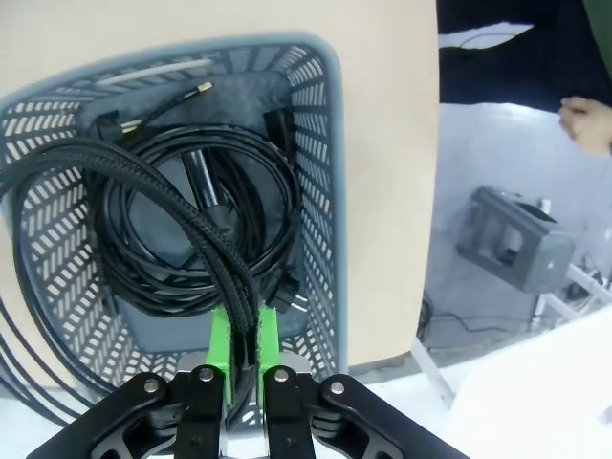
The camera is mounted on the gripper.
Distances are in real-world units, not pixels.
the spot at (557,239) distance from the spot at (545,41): 83 cm.
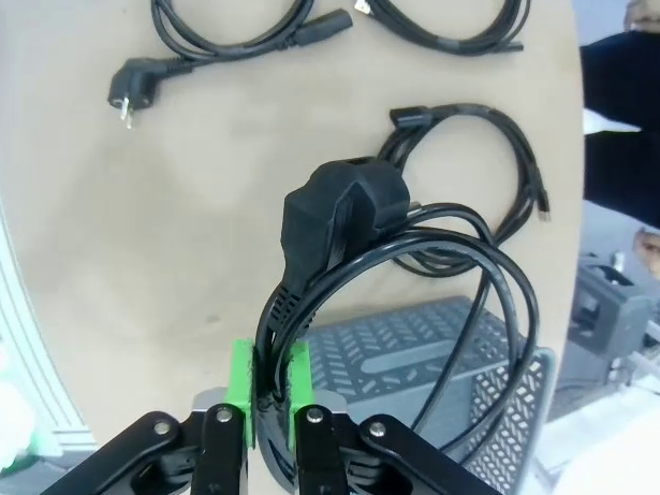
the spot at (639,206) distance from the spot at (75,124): 84 cm.
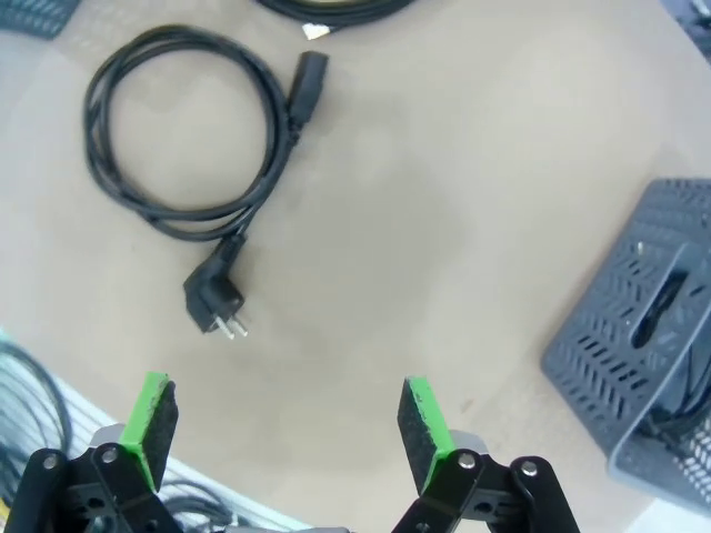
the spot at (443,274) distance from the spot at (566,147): 13 cm.
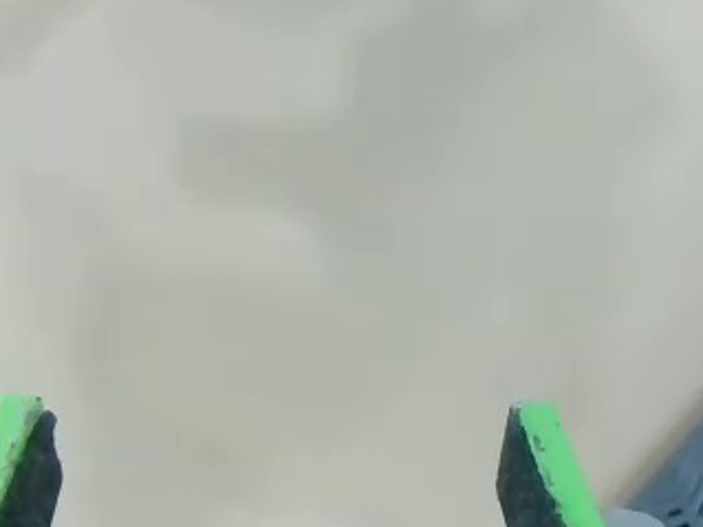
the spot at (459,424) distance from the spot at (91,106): 21 cm.
